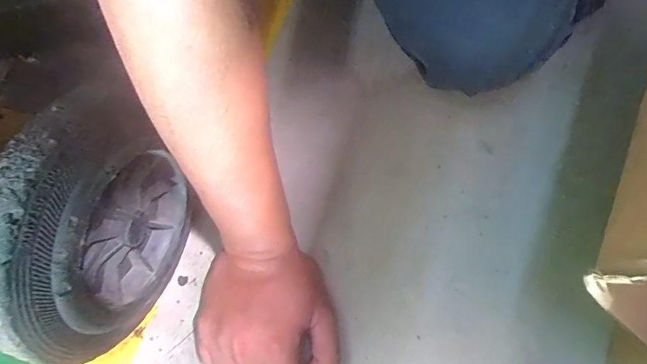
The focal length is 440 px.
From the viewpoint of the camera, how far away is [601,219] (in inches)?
14.79

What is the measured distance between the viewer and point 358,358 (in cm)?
35.0

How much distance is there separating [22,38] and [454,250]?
19.47 inches

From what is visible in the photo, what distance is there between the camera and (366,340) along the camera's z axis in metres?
0.355

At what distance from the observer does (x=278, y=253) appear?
340mm

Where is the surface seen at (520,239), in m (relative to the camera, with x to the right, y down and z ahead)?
(0.174, 0.051, 0.385)

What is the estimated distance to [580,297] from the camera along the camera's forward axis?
1.158 feet

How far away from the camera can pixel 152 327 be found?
0.367 m

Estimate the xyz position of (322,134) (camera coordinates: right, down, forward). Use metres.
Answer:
(0.000, -0.045, 0.422)

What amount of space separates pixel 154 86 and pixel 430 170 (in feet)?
0.868

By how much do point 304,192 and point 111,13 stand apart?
0.223 m

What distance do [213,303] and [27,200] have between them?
159 mm

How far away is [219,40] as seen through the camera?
0.217 m

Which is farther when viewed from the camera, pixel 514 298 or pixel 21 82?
pixel 21 82

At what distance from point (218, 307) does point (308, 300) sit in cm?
6.8

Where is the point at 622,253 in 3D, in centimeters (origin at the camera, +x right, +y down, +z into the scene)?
(15.8, 3.8, 22.8)

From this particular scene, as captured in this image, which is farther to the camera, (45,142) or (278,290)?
(278,290)

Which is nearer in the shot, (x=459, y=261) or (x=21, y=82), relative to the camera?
(x=459, y=261)

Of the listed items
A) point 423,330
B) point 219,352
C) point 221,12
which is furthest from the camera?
point 423,330

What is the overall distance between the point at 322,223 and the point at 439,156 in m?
0.131

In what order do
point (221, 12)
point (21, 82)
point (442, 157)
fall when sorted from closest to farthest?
point (221, 12), point (442, 157), point (21, 82)

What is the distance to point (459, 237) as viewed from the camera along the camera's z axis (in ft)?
1.284

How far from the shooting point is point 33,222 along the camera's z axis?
0.224 metres
